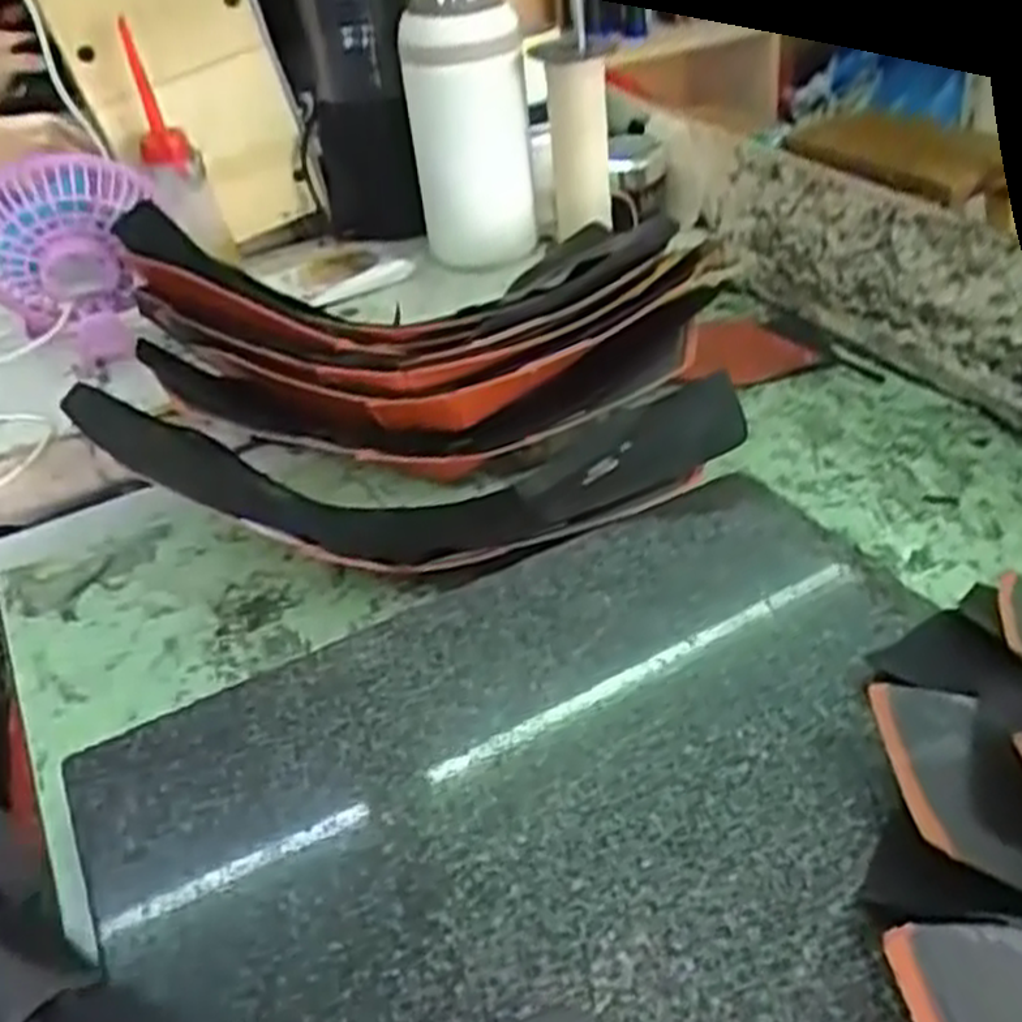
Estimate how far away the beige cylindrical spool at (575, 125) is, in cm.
70.0
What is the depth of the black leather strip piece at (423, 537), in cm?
49.9
